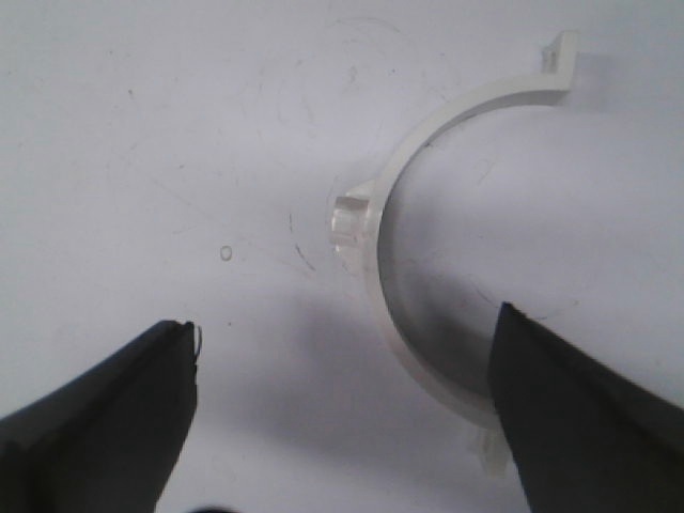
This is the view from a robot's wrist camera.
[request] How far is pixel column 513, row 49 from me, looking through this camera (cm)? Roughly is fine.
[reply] 20cm
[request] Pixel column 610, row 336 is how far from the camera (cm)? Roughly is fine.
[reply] 19cm
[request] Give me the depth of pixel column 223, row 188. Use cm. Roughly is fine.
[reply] 20cm
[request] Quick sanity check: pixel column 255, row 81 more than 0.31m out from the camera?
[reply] No
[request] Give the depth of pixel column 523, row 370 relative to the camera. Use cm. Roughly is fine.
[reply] 10cm
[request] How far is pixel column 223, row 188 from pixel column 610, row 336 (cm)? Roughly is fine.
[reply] 15cm
